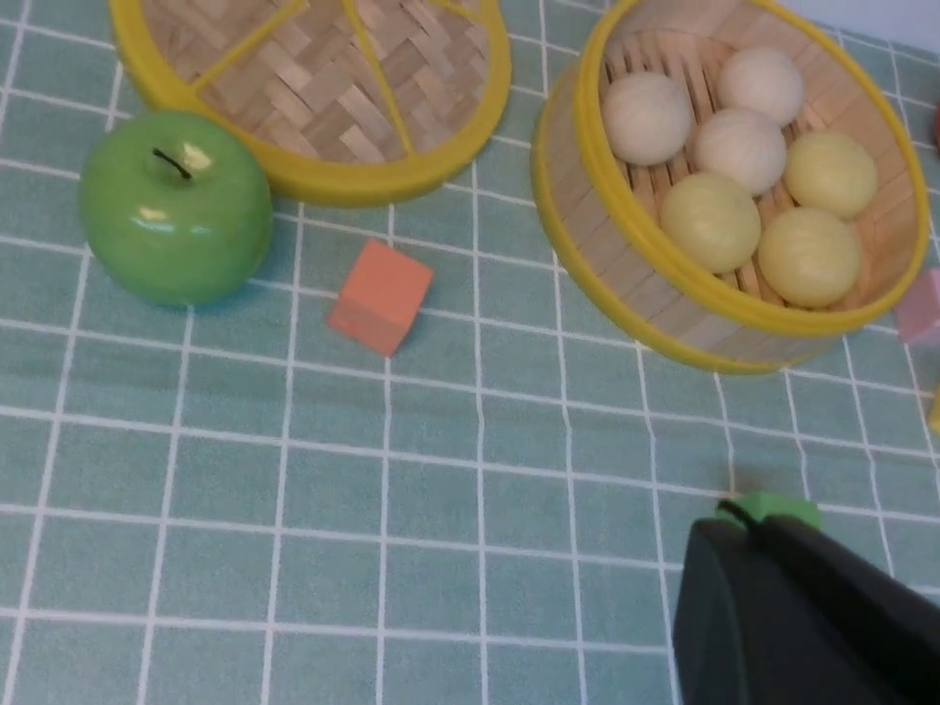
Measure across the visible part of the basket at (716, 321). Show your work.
Actual size: about 20.8 cm
Edge pixels: (586, 45), (865, 323)
Size in pixels = sqrt((865 - 586)^2 + (323 - 45)^2) = 394 px
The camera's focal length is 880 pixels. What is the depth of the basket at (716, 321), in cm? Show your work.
Depth = focal length * actual size / size in pixels = 880 * 20.8 / 394 = 46.5 cm
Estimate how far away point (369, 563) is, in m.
0.40
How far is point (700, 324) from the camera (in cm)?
45.8
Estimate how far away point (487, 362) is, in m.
0.46
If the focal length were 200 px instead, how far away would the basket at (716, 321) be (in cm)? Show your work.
Depth = focal length * actual size / size in pixels = 200 * 20.8 / 394 = 10.6 cm
